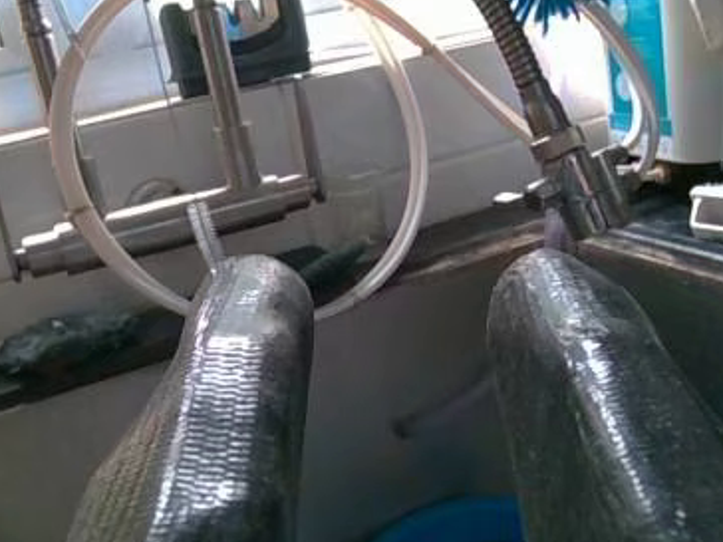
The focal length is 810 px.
[INFO] coiled faucets pixel: x=237, y=153
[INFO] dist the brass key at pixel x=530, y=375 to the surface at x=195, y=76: brass key not found
[INFO] depth of the surface at x=223, y=90: 0.46 m
